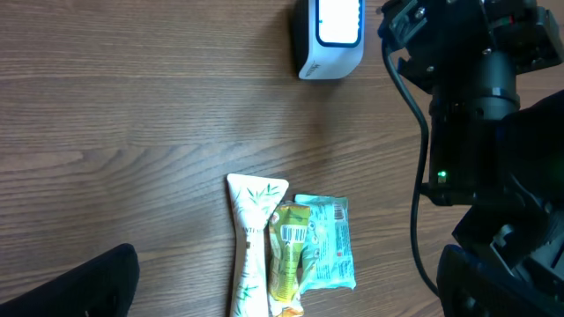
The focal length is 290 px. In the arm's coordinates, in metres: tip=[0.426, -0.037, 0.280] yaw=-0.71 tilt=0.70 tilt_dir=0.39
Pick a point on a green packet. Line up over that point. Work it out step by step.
Green packet: at (328, 261)
Spot straight below the gripper: (198, 218)
Error right in the image ≈ 0.161 m
Error up in the image ≈ -0.053 m
Image right, in the arm's axes = (cos(yaw), sin(yaw)) = (cos(-0.71), sin(-0.71)) = (0.758, -0.652)
Image up, in the arm's axes = (-sin(yaw), cos(yaw)) = (0.652, 0.758)
Move = error right · image right + error up · image up = 0.161 · (0.758, -0.652) + (-0.053) · (0.652, 0.758) = (0.087, -0.145) m
Target = tip + move = (0.426, -0.037) + (0.087, -0.145) = (0.513, -0.182) m
Distance to move = √(0.087² + (-0.145)²) = 0.169 m
Already lined up (within 0.02 m)? 0.169 ≥ 0.02, so no
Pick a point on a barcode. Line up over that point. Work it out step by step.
Barcode: at (293, 232)
Spot straight below the gripper: (198, 218)
Error right in the image ≈ 0.105 m
Error up in the image ≈ -0.014 m
Image right, in the arm's axes = (cos(yaw), sin(yaw)) = (cos(-0.71), sin(-0.71)) = (0.758, -0.652)
Image up, in the arm's axes = (-sin(yaw), cos(yaw)) = (0.652, 0.758)
Move = error right · image right + error up · image up = 0.105 · (0.758, -0.652) + (-0.014) · (0.652, 0.758) = (0.070, -0.079) m
Target = tip + move = (0.426, -0.037) + (0.070, -0.079) = (0.496, -0.116) m
Distance to move = √(0.070² + (-0.079)²) = 0.106 m
Already lined up (within 0.02 m)? 0.106 ≥ 0.02, so no
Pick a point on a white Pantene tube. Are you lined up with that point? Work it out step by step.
White Pantene tube: at (257, 193)
Spot straight below the gripper: (198, 218)
Error right in the image ≈ 0.069 m
Error up in the image ≈ 0.034 m
Image right, in the arm's axes = (cos(yaw), sin(yaw)) = (cos(-0.71), sin(-0.71)) = (0.758, -0.652)
Image up, in the arm's axes = (-sin(yaw), cos(yaw)) = (0.652, 0.758)
Move = error right · image right + error up · image up = 0.069 · (0.758, -0.652) + 0.034 · (0.652, 0.758) = (0.074, -0.019) m
Target = tip + move = (0.426, -0.037) + (0.074, -0.019) = (0.500, -0.056) m
Distance to move = √(0.074² + (-0.019)²) = 0.076 m
Lined up (within 0.02 m)? 0.076 ≥ 0.02, so no
